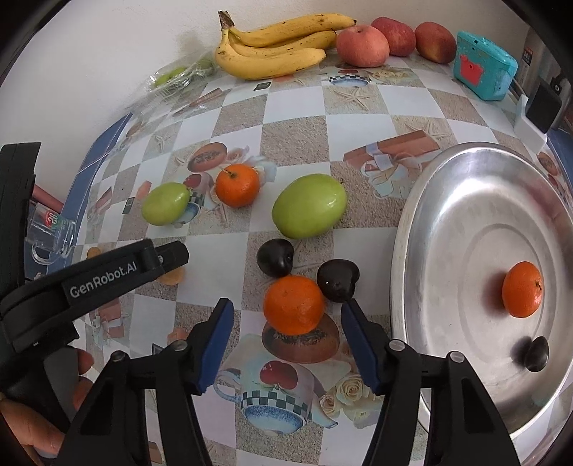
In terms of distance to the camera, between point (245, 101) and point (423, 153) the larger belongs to point (245, 101).
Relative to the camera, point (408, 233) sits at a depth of 11.0 cm.
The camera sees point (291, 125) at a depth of 19.8 cm.
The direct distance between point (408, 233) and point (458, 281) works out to 6.4 cm.
